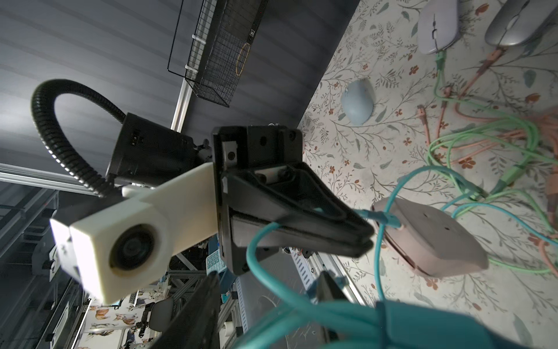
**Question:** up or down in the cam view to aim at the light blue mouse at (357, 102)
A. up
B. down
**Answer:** A

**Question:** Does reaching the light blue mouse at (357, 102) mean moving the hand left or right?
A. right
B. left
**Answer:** A

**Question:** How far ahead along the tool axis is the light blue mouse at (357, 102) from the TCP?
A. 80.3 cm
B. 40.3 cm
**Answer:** B

